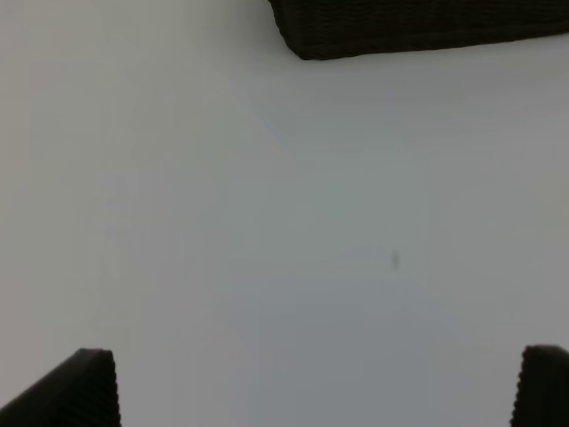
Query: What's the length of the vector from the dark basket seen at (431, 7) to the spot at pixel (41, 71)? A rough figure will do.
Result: approx. 312 millimeters
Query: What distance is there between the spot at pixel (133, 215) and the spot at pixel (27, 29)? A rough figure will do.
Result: approx. 232 millimeters
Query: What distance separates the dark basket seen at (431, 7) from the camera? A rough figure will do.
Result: approx. 462 millimeters
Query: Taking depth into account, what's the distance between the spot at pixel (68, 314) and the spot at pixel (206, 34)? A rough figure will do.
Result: approx. 262 millimeters
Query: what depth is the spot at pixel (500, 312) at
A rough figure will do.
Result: approx. 374 millimeters
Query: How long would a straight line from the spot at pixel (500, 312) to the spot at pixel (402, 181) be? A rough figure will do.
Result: approx. 110 millimeters
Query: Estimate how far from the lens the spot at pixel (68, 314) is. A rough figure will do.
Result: approx. 393 millimeters
